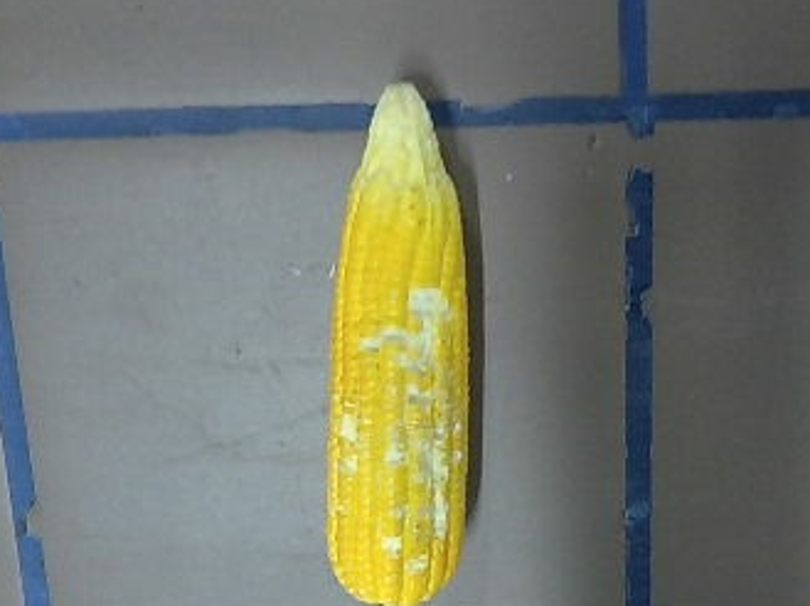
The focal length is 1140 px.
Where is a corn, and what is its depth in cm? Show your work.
Position in the image: (397, 353)
Edge pixels: (333, 344), (468, 347)
Span in the image = √((468 - 333)² + (347 - 344)²) = 135 px
True span ≈ 4.6 cm
Distance from the camera = focal length · true span / span in the image = 1140 · 4.6 / 135 = 38.8 cm
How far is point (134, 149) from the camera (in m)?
0.411
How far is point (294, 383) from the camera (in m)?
0.434
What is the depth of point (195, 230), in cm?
41.8
